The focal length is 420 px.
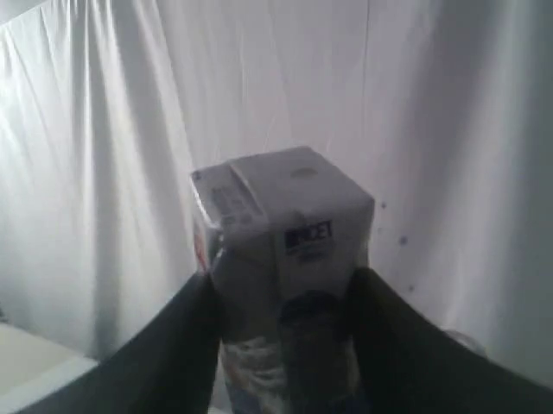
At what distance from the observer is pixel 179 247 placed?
863 mm

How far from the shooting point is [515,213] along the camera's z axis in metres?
0.53

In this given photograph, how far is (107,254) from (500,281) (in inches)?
32.27

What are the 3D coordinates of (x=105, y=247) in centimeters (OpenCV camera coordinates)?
(-39.8, 13.6, 100.5)

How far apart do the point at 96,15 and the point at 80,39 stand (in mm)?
74

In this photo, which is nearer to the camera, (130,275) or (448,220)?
(448,220)

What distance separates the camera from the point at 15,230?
1.21m

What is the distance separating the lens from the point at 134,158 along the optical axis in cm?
88.3

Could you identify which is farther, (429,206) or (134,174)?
(134,174)

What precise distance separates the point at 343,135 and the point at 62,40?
2.165 ft

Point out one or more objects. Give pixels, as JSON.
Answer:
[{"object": "small blue-white carton", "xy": [280, 250]}]

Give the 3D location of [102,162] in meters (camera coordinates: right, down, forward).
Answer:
(-0.382, -0.059, 0.945)

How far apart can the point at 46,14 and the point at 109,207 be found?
1.425ft

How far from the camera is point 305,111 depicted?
24.65 inches

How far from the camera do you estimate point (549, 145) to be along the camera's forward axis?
467 mm

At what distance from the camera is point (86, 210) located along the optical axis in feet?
3.35

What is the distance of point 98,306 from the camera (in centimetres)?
104.7

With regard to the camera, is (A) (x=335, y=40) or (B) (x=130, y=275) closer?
(A) (x=335, y=40)
